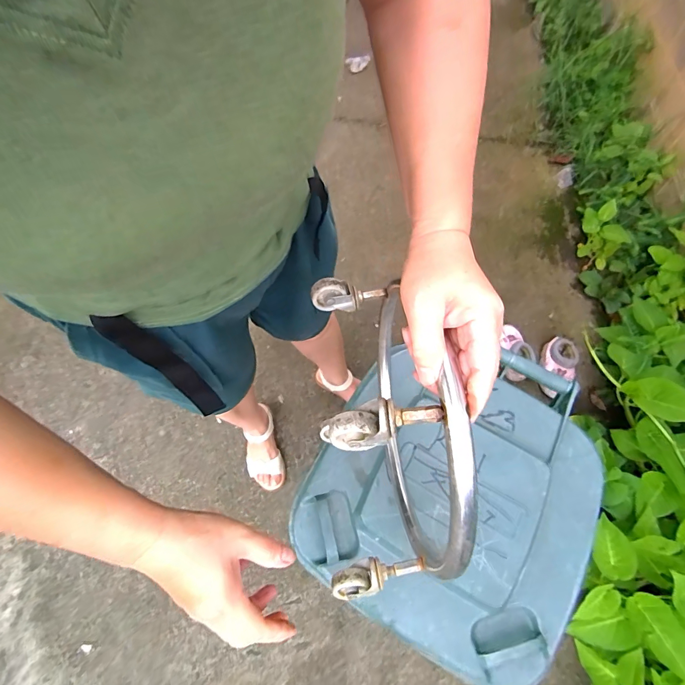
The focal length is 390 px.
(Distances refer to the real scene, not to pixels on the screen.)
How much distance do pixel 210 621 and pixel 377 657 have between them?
2.615ft

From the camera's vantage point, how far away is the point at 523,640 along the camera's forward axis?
18.54 inches

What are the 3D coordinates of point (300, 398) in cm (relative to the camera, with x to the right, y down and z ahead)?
(-12.3, 16.4, 112.7)

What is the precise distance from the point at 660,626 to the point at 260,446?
34.99 inches

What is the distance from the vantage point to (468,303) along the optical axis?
25.9 centimetres

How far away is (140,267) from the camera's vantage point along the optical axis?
0.685 feet

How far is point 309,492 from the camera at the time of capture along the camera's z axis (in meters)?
0.543

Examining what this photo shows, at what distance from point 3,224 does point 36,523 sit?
202 mm

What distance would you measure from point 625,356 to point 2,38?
1.254m

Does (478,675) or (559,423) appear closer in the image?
(478,675)

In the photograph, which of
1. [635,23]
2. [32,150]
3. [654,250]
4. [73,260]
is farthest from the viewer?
[635,23]

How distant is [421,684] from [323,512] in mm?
669

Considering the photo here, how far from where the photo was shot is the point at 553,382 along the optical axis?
2.020 feet

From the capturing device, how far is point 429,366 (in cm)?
26.7

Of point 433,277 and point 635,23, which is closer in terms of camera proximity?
point 433,277

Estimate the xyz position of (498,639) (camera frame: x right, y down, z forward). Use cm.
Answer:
(19.2, 36.6, 47.5)

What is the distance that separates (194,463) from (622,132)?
1.766m

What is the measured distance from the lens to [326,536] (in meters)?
0.507

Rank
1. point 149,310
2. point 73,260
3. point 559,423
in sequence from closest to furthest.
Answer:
1. point 73,260
2. point 149,310
3. point 559,423

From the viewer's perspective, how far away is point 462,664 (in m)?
0.461

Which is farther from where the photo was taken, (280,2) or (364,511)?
(364,511)

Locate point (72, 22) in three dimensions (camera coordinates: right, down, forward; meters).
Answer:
(-0.093, -0.109, 0.132)

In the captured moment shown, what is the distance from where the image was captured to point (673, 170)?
130.3 cm
